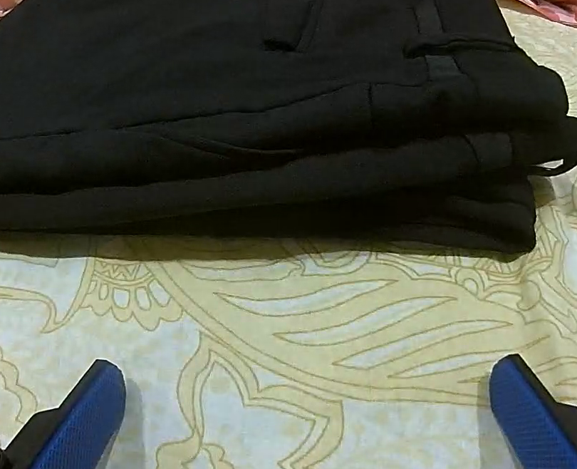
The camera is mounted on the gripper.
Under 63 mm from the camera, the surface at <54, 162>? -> nope
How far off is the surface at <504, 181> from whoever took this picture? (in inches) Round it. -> 5 in
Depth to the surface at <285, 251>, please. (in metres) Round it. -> 0.14 m
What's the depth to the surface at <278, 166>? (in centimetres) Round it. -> 13 cm
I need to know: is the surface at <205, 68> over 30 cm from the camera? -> nope
